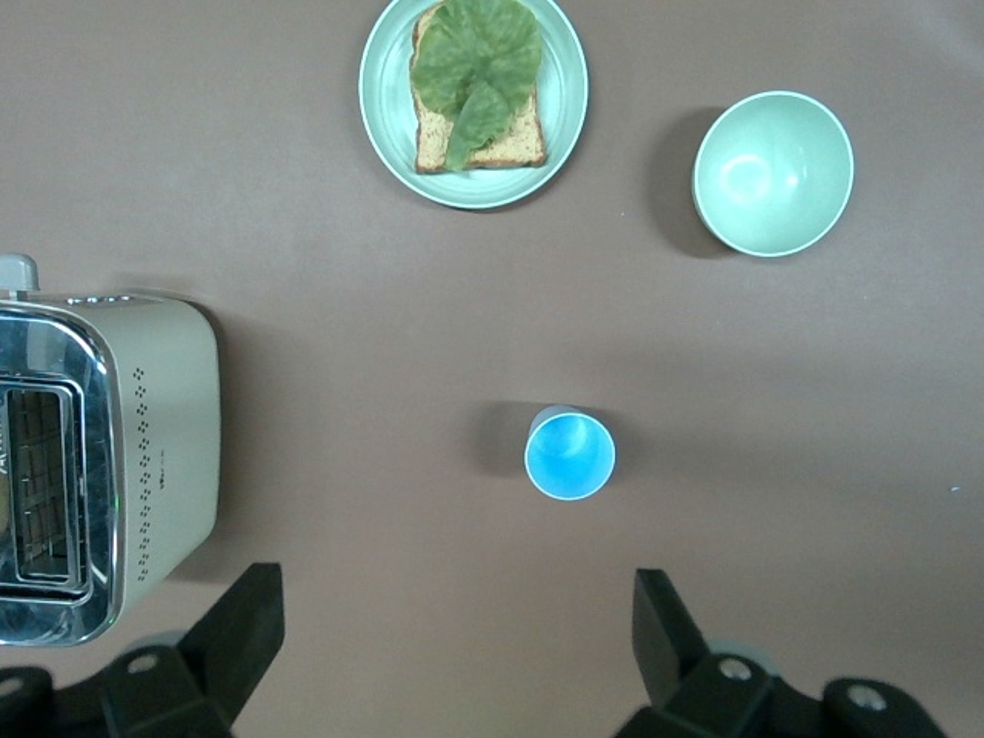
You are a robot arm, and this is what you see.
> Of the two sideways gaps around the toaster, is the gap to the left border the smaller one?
yes
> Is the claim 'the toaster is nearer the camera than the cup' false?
no
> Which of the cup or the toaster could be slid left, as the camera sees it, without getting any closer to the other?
the toaster
